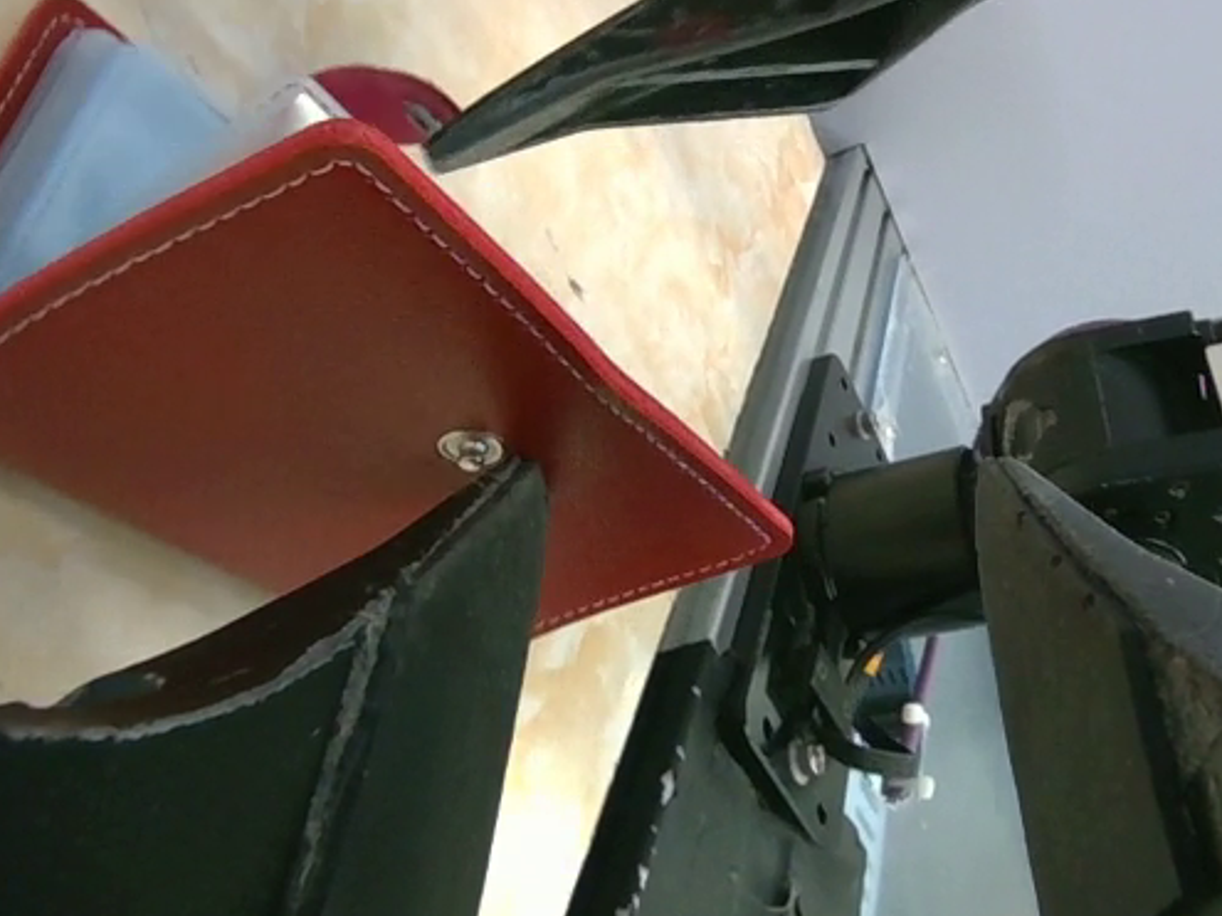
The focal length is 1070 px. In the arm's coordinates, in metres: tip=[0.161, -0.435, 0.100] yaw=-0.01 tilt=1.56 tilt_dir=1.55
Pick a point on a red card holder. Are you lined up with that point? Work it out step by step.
Red card holder: at (225, 376)
Spot straight below the gripper: (657, 507)
Error right in the picture: about -0.054 m
Error up in the picture: about -0.003 m
Picture right, in the arm's axes = (cos(yaw), sin(yaw)) = (cos(-0.01), sin(-0.01)) = (1.000, -0.010)
Picture up, in the arm's axes = (-sin(yaw), cos(yaw)) = (0.010, 1.000)
Move = error right * picture right + error up * picture up = -0.054 * (1.000, -0.010) + (-0.003) * (0.010, 1.000) = (-0.054, -0.002) m
New position = tip + move = (0.161, -0.435) + (-0.054, -0.002) = (0.107, -0.437) m
Distance to move = sqrt((-0.054)^2 + (-0.002)^2) = 0.054 m
Lined up (within 0.02 m)? 0.054 >= 0.02, so no
